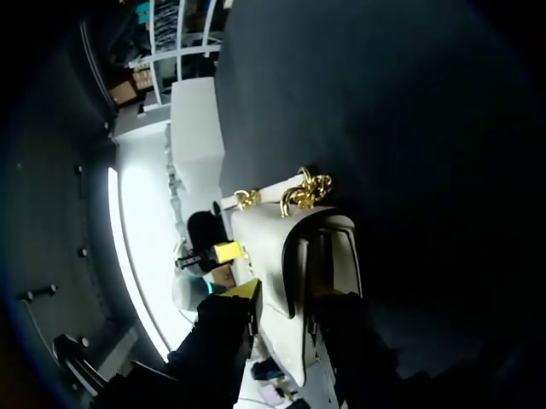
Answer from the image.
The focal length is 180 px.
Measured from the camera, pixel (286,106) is 5.4 in away.
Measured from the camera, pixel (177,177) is 74.0 in away.
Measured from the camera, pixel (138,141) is 89.8 in away.
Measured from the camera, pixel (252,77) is 7.2 in away.
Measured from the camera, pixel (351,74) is 2.8 in away.
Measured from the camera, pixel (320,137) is 4.3 in away.
